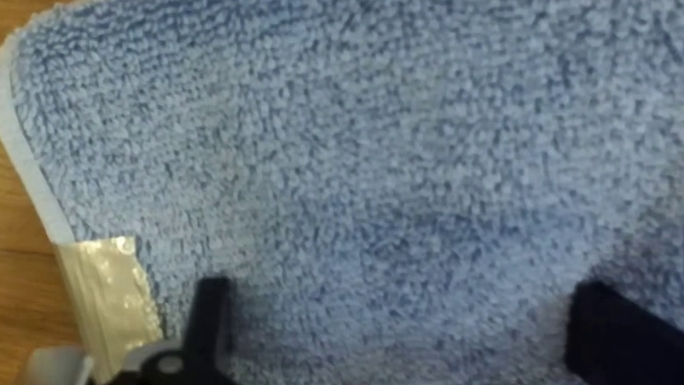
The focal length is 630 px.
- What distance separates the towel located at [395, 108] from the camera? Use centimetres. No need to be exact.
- I'd say 15 centimetres.
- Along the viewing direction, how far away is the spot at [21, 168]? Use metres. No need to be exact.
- Roughly 0.16 metres.
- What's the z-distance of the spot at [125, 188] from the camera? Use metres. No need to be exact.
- Looks like 0.16 metres.
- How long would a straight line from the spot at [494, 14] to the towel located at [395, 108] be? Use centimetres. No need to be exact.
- It's about 3 centimetres.
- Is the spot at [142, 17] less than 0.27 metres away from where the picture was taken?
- yep
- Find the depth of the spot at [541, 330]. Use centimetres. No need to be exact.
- Approximately 16 centimetres.
